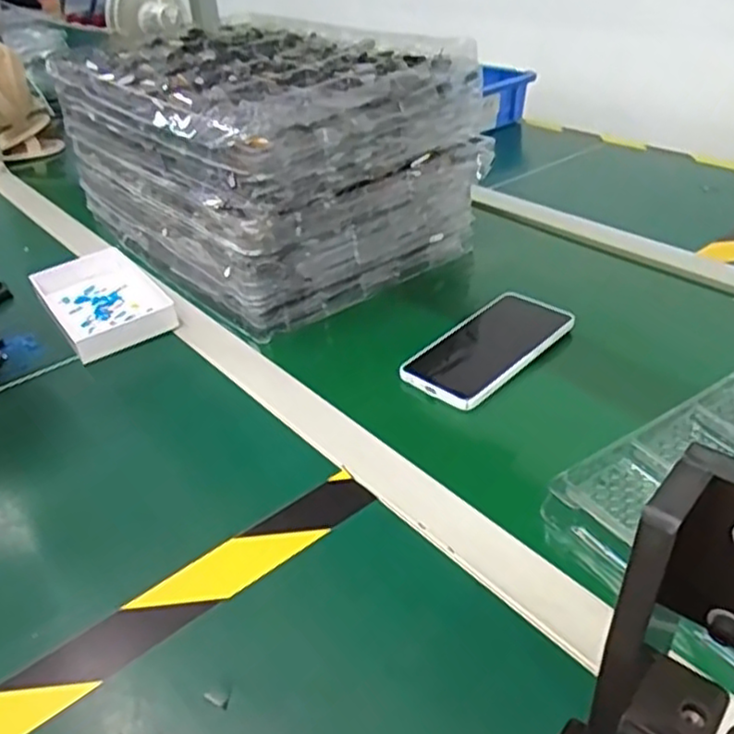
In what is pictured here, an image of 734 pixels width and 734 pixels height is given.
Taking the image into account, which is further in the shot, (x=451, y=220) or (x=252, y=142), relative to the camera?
(x=451, y=220)

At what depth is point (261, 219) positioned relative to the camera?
0.642 metres

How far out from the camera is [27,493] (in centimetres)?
64.7

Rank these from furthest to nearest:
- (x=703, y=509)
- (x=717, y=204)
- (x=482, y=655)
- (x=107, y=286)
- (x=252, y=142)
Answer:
1. (x=717, y=204)
2. (x=107, y=286)
3. (x=252, y=142)
4. (x=482, y=655)
5. (x=703, y=509)

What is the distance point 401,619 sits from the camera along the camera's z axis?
413 millimetres

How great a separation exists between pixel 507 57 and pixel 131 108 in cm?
146.0

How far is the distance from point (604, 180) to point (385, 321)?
41.9 centimetres

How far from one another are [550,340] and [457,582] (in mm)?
279

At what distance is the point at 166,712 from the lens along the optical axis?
1.205ft

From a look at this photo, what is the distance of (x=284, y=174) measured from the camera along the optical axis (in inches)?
24.90

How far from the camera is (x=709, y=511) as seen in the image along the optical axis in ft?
0.723

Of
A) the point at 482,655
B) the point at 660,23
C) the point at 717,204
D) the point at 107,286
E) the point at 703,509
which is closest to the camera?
the point at 703,509

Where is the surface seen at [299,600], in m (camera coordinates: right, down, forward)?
(-0.041, 0.142, 0.425)

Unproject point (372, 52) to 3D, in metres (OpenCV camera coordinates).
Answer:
(0.006, -0.380, 0.842)

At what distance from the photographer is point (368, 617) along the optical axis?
41.5cm

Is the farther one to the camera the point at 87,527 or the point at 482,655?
the point at 87,527

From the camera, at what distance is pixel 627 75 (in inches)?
76.10

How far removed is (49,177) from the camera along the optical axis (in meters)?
1.293

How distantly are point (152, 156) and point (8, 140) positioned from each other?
2.081ft

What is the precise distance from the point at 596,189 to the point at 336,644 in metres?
0.763

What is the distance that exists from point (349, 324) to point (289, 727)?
1.497 feet

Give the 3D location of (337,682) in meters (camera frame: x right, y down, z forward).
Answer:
(-0.016, 0.173, 0.383)

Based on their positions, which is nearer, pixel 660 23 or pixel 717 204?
pixel 717 204
